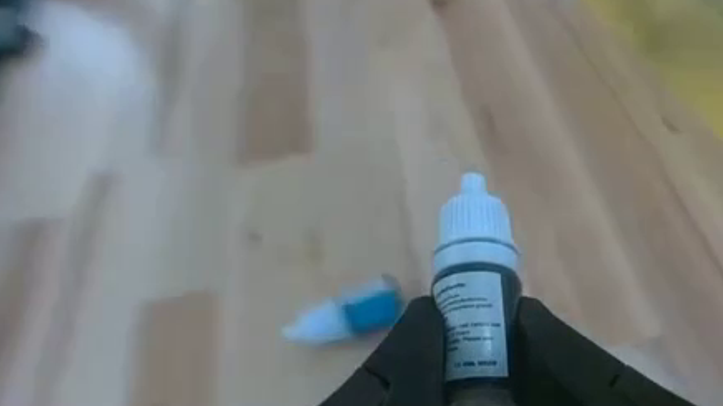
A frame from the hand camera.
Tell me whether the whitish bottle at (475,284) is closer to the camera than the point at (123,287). yep
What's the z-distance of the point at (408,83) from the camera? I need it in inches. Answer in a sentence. From the viewpoint of this photo, the point at (408,83) is 12.8in away.
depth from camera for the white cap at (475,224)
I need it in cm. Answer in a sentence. The estimated depth of the white cap at (475,224) from the camera is 10.9cm.
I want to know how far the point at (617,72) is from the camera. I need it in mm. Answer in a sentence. The depth of the point at (617,72) is 288mm.
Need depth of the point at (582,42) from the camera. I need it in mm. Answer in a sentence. The point at (582,42) sits 311mm from the camera.
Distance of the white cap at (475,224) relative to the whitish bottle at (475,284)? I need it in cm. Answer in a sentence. As the crow flies, the whitish bottle at (475,284) to the white cap at (475,224) is 1.4cm.
